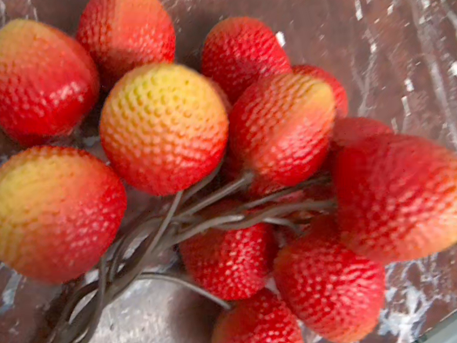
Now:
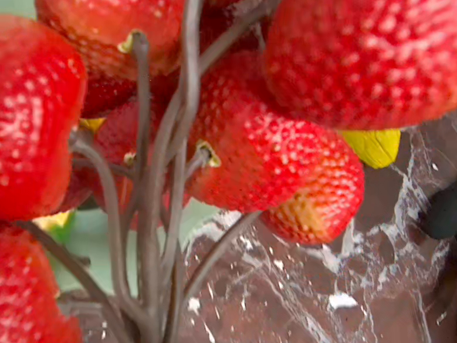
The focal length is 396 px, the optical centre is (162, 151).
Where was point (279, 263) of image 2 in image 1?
[425, 1]
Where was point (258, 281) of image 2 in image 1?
[405, 2]
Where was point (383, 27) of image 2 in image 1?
moved
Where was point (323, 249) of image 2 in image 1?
out of view
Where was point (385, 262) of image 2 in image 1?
out of view
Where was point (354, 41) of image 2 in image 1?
moved
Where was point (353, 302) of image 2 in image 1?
out of view
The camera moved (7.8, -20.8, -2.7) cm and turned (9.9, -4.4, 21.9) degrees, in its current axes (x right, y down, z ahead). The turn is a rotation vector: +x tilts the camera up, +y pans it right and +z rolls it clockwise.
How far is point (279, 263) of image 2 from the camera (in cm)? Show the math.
Match in image 1: (425, 1)
Lens distortion: small, but non-square pixels can throw off triangulation
Depth ≈ 32.4 cm
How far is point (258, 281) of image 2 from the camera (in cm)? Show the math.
Match in image 1: (405, 2)
Lens distortion: small, but non-square pixels can throw off triangulation
Depth ≈ 31.2 cm
